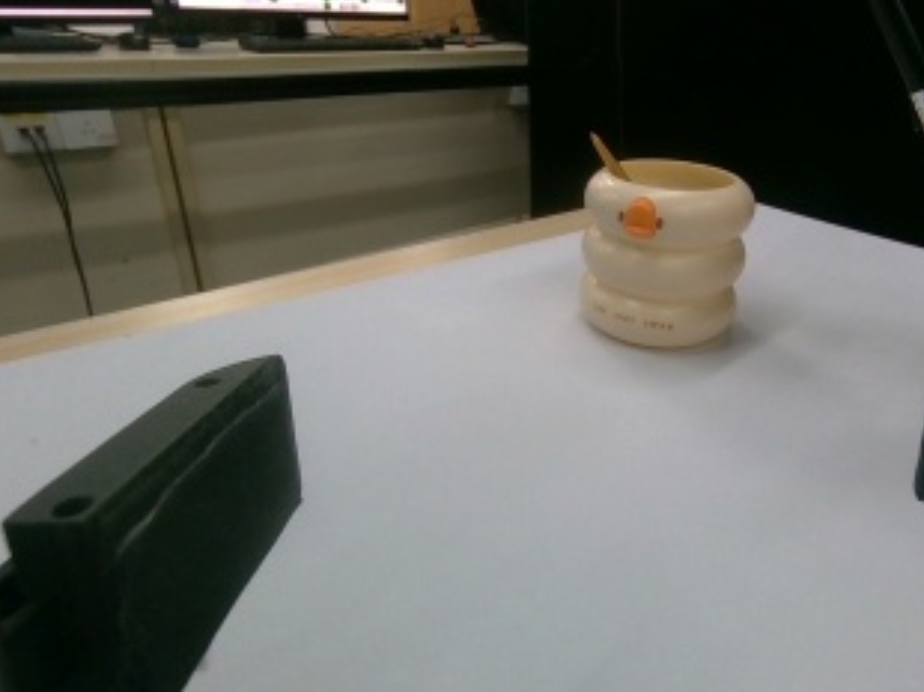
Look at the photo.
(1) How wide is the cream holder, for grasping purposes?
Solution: 9.4 cm
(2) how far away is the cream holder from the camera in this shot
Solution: 35.5 cm
